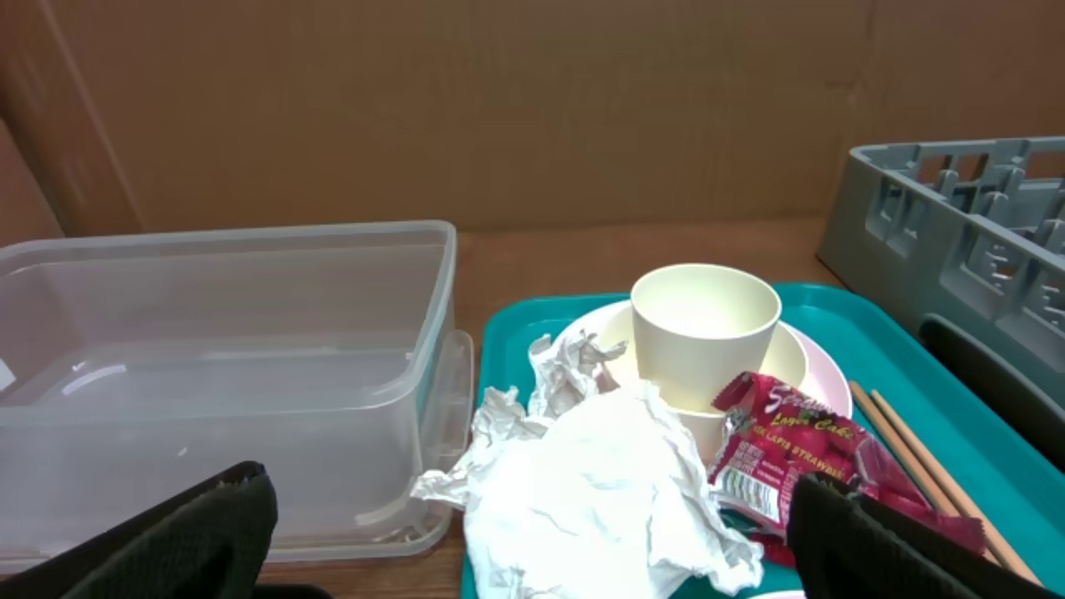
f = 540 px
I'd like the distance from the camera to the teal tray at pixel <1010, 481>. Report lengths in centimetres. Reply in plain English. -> The camera is separated from the teal tray at pixel <1010, 481> by 28.5 centimetres.
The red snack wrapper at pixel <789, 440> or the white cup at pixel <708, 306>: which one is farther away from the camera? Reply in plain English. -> Of the red snack wrapper at pixel <789, 440> and the white cup at pixel <708, 306>, the one with the larger depth is the white cup.
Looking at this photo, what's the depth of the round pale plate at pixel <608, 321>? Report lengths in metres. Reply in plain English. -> Measured from the camera, the round pale plate at pixel <608, 321> is 0.402 metres away.
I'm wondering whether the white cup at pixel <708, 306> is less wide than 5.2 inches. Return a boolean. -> true
